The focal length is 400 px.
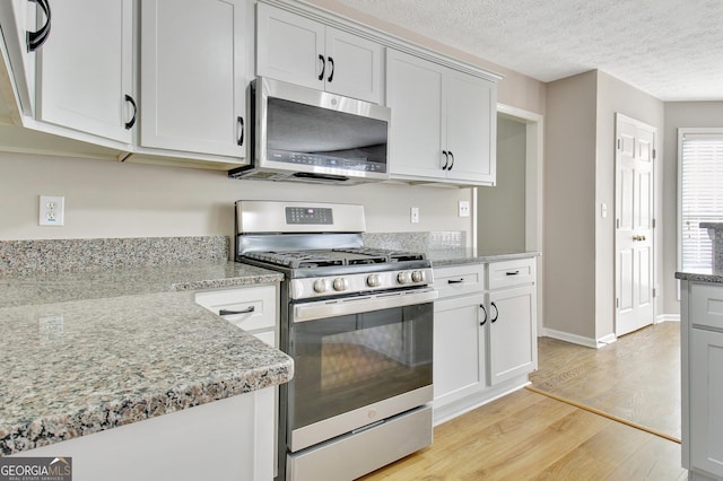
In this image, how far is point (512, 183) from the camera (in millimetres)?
4102

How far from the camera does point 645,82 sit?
12.7 feet

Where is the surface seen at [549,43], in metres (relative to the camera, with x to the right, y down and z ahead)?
(1.40, -1.47, 3.00)

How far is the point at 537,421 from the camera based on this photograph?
7.38ft

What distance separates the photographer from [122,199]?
181cm

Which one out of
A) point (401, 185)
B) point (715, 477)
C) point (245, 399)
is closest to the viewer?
point (245, 399)

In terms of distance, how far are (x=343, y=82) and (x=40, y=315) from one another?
1709 mm

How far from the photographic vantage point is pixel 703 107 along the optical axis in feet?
14.6

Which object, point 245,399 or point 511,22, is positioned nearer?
point 245,399

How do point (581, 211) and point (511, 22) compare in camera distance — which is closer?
point (511, 22)

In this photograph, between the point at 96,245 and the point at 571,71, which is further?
the point at 571,71

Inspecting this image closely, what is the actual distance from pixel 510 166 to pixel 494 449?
115 inches

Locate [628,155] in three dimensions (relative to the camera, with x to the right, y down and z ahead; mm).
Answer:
(2590, -827, 3902)

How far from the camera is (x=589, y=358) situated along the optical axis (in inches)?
129

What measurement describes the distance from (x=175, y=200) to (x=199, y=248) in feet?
0.84

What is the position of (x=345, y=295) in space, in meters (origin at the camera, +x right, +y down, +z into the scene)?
(-0.07, 0.23, 1.71)

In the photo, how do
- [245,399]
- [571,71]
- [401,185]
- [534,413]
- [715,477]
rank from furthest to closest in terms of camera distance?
1. [571,71]
2. [401,185]
3. [534,413]
4. [715,477]
5. [245,399]

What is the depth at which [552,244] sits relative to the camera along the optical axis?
3.84 m

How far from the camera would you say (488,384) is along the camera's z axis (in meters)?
2.41

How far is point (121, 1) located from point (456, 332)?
2121 mm

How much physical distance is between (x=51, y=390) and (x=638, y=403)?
2973 millimetres

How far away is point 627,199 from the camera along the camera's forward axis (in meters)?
3.88

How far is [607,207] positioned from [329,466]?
10.9ft
